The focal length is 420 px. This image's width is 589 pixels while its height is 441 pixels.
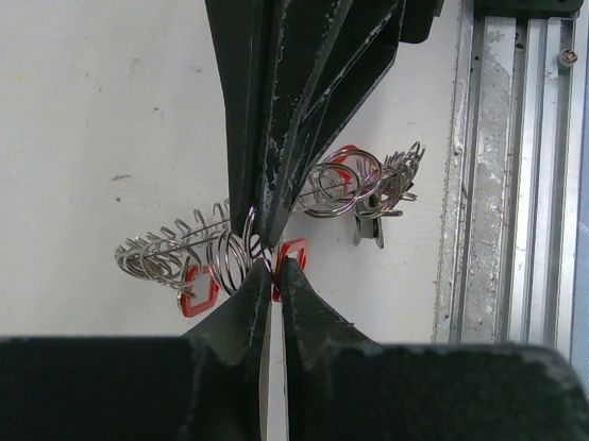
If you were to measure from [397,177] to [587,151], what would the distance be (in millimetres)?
134

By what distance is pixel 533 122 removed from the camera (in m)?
0.295

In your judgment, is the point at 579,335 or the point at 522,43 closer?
the point at 579,335

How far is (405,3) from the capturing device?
125 mm

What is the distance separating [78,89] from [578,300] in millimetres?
388

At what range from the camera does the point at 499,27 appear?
302 millimetres

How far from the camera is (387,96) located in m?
0.298

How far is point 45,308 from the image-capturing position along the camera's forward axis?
0.975 feet

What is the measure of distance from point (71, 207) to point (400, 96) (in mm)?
253

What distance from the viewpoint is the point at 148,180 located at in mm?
301

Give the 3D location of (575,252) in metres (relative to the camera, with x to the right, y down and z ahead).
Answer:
(0.190, 0.021, 0.285)

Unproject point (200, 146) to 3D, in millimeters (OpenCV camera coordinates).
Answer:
(-69, -54, 301)

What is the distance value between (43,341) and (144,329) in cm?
28.1

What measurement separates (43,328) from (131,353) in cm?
32.0

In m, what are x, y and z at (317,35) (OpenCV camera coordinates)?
(0.005, -0.041, 0.091)

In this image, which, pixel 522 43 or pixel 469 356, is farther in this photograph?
pixel 522 43

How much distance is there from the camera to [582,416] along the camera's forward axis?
3.2cm

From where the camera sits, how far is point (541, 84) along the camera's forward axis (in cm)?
29.7

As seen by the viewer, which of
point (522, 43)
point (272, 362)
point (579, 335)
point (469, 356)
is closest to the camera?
point (469, 356)

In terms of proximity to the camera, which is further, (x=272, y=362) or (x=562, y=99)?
(x=562, y=99)

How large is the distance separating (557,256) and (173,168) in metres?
0.274

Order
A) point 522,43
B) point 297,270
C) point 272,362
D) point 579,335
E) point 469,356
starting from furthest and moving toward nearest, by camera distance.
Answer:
point 522,43 > point 579,335 > point 297,270 > point 272,362 > point 469,356

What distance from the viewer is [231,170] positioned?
0.376 feet
